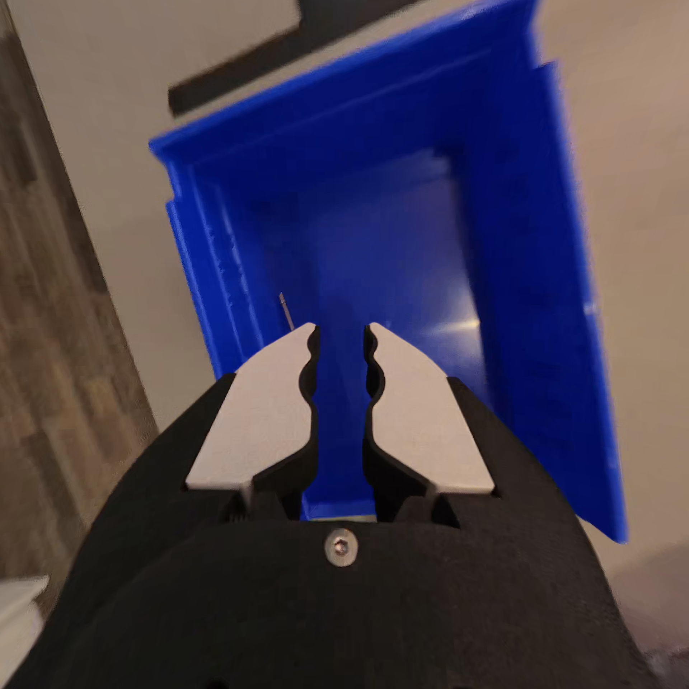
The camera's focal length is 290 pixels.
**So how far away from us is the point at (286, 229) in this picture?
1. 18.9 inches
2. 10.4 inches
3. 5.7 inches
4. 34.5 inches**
2

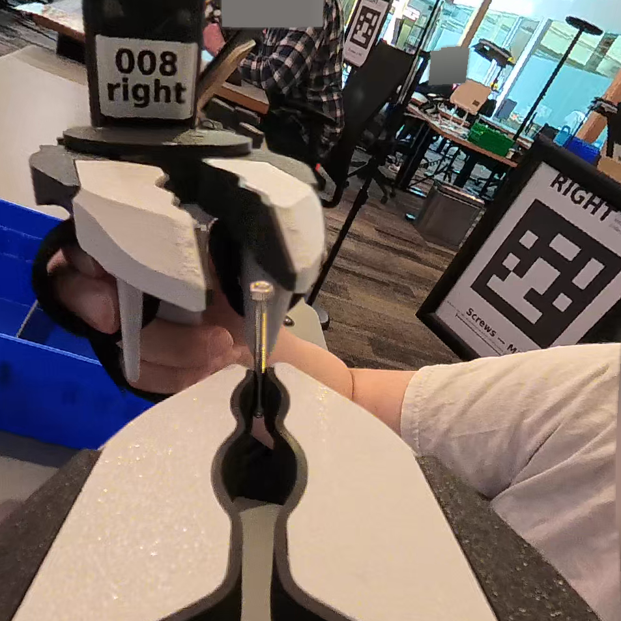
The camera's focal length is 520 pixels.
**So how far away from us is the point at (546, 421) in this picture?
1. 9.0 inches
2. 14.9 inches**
2

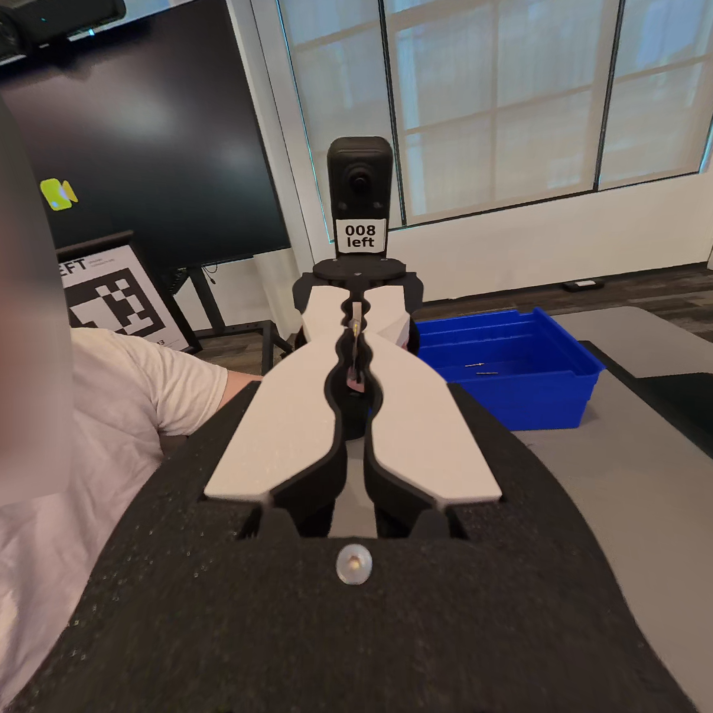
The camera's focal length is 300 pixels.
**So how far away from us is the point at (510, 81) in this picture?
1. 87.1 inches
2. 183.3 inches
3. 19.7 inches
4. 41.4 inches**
1

